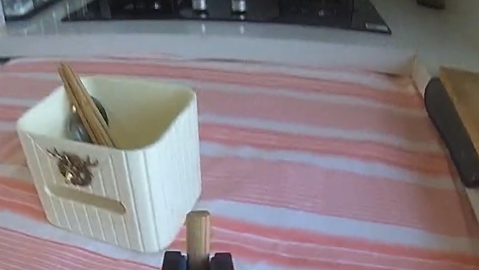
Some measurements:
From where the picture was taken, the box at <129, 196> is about 0.36 meters away.
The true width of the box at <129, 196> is 0.18 meters.
